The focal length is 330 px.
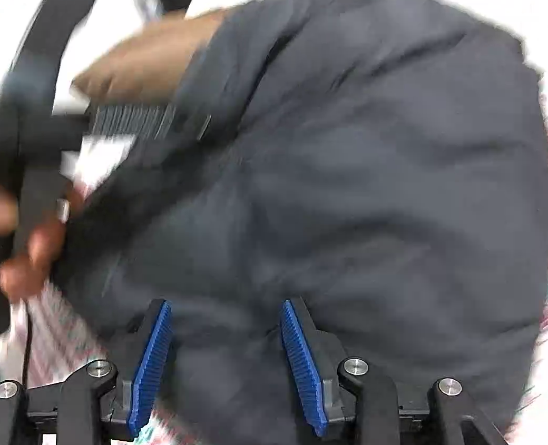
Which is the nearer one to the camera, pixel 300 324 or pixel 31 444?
pixel 31 444

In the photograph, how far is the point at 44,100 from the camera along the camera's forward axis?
0.102 m

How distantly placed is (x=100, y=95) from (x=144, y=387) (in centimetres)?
41.5

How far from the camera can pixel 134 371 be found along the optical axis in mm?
74

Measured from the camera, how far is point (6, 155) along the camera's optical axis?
0.294 ft

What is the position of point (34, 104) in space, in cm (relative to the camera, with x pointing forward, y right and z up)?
(9.8, -9.4, 4.9)

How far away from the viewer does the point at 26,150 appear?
0.311 feet

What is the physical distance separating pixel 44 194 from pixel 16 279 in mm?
45

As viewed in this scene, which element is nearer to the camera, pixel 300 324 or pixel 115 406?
pixel 115 406

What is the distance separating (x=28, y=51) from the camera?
0.304ft

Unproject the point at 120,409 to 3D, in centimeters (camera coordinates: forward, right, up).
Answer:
(6.1, -3.5, -4.5)

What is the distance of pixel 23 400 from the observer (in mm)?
53

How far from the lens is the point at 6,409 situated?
46mm

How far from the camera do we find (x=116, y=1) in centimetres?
147.5

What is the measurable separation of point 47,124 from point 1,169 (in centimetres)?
2.6

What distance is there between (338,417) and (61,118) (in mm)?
134

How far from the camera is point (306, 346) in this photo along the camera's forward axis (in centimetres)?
8.9

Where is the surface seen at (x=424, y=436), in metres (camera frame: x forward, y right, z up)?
(0.062, 0.039, -0.052)

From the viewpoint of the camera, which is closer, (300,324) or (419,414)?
(419,414)

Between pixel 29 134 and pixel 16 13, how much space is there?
5.570ft

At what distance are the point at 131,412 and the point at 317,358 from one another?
50 mm
